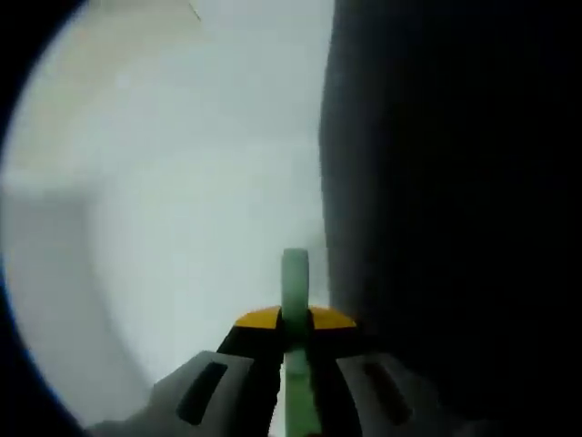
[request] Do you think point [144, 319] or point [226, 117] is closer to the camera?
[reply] Point [226, 117].
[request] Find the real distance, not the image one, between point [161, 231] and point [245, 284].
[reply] 43.3 cm.
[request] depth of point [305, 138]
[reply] 63.5 cm.
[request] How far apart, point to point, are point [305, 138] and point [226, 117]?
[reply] 28.7 cm.
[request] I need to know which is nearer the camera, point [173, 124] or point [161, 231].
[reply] Point [173, 124].
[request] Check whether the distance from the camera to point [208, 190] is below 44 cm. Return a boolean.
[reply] False
